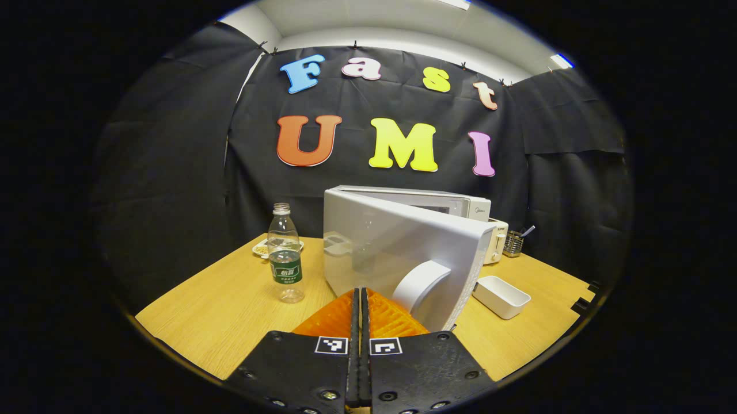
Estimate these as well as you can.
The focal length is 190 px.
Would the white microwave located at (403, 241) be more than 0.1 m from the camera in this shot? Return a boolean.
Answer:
true
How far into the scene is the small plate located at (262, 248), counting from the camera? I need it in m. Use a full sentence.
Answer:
The photo places the small plate located at (262, 248) at a depth of 0.492 m.
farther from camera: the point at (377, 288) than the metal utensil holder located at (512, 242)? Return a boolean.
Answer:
false
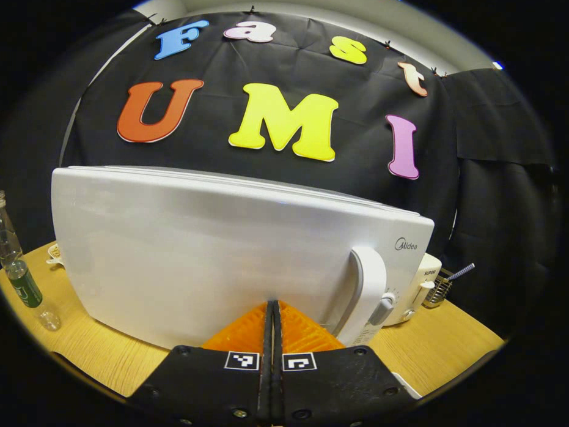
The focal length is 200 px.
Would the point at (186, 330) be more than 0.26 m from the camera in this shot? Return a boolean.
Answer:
false
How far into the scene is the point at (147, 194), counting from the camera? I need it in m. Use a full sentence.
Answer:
The photo places the point at (147, 194) at a depth of 0.097 m.
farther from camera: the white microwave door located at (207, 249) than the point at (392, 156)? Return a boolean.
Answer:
false
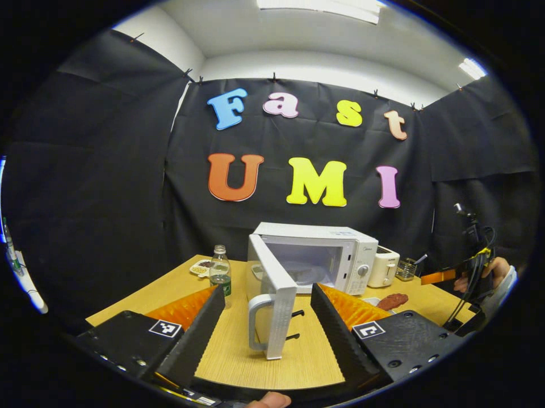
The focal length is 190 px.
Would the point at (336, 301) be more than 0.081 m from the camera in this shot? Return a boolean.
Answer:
true
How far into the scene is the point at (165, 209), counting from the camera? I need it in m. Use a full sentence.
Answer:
The photo places the point at (165, 209) at a depth of 0.842 m.
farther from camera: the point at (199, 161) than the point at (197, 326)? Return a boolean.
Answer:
true
